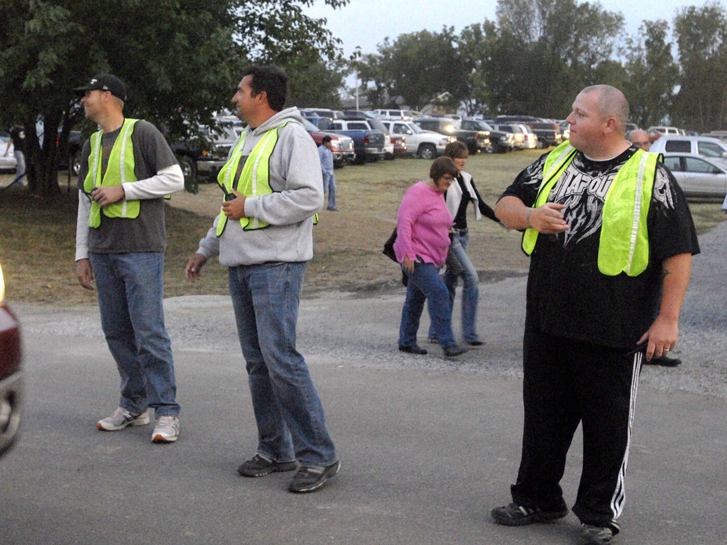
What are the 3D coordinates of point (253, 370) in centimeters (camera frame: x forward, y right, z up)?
(453, -52, -47)

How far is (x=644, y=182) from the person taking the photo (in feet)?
11.6

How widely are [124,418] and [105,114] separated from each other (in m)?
1.70

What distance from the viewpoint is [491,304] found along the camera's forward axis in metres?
10.5

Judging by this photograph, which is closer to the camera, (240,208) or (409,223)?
(240,208)

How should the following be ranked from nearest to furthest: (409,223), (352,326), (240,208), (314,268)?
(240,208) → (409,223) → (352,326) → (314,268)

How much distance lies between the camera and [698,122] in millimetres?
79204

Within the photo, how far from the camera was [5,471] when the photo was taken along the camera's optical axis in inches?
182

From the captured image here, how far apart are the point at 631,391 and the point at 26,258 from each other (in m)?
12.1

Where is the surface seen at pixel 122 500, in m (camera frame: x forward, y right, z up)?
(4.25, -1.08, -1.02)

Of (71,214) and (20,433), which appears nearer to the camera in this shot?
(20,433)

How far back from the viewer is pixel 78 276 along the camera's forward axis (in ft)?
17.0

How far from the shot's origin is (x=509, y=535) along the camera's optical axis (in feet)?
12.8

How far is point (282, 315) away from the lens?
428cm

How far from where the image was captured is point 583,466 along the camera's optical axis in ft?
12.4

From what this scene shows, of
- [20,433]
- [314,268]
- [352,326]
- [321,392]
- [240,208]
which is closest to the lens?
[20,433]

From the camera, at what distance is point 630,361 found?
12.0ft

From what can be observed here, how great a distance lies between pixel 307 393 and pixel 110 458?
4.07 ft

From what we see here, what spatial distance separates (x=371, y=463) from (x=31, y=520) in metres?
1.67

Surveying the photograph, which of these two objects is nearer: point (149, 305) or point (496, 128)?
point (149, 305)

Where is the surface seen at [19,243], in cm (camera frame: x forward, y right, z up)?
(1531, -555, 47)

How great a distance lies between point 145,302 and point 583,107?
2.56m

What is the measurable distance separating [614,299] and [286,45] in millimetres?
14246
